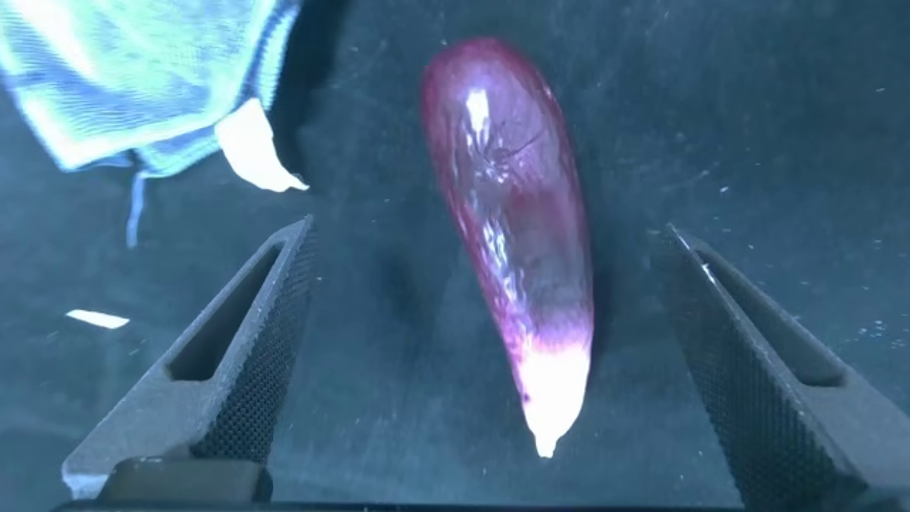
depth of the cloth at <131, 71>: 13.7 centimeters
the eggplant at <494, 125> width across: 3.8 centimeters
the eggplant at <494, 125> depth (from camera): 12.8 centimeters
